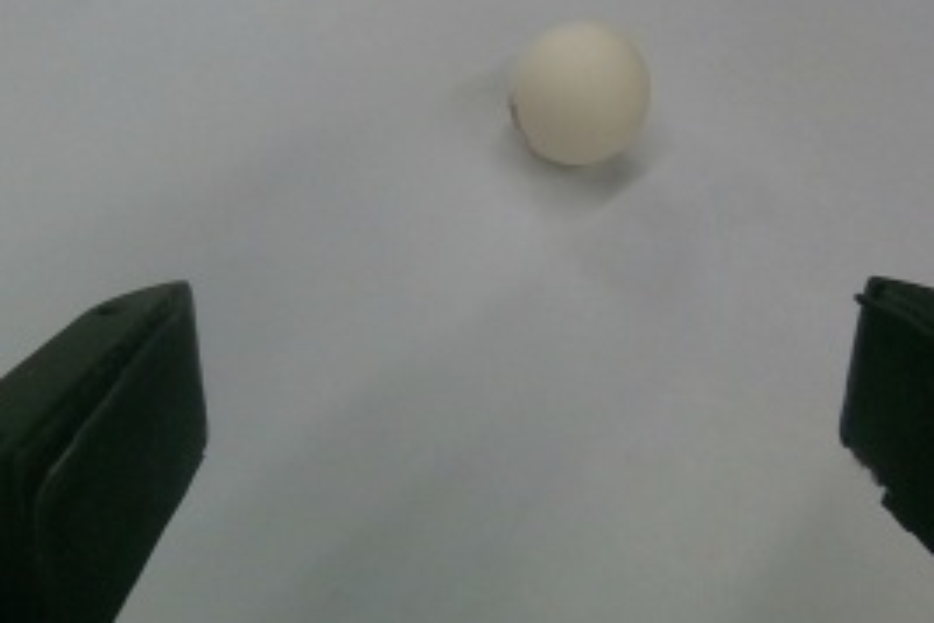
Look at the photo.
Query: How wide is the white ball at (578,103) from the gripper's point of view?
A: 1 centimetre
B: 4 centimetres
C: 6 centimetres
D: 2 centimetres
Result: B
